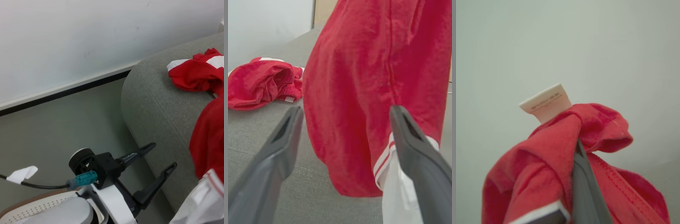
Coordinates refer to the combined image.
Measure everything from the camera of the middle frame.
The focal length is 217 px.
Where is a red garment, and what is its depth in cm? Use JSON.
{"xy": [381, 37], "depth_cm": 17.9}
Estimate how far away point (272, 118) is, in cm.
41.8
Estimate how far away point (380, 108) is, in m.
0.188
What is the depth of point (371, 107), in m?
0.193
